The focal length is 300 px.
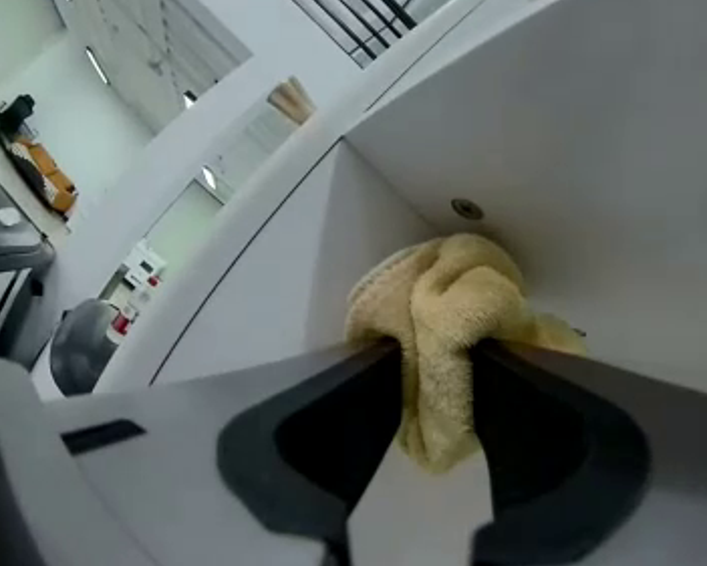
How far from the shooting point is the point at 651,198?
0.051m

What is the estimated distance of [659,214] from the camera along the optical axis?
0.053 meters

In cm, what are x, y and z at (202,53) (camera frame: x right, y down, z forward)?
(-147.2, -186.4, 218.4)

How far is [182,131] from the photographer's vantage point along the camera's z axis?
1337 mm

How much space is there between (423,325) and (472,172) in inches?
2.12

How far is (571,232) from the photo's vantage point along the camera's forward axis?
8.3cm

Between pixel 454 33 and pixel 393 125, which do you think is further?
pixel 454 33

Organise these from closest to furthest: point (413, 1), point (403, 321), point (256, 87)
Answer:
point (403, 321) → point (256, 87) → point (413, 1)

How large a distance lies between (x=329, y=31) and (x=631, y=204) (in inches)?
96.70

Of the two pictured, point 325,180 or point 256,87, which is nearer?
point 325,180

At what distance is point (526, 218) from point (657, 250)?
1.79 inches

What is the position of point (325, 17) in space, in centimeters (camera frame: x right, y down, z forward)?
(-33.2, -188.1, 172.8)

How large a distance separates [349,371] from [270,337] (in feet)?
0.146

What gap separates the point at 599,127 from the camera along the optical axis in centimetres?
4.6

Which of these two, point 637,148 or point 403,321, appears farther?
point 403,321

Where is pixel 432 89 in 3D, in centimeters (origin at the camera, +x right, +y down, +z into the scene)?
(1.9, -5.2, 6.9)

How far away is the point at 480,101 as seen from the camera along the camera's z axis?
62 millimetres

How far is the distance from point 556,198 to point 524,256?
0.144 ft

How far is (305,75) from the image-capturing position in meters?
1.501

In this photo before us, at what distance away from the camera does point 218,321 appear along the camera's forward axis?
11.3 cm

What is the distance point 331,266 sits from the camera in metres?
0.127

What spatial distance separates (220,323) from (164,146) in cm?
160.7

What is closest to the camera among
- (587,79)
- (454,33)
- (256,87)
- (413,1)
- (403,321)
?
(587,79)
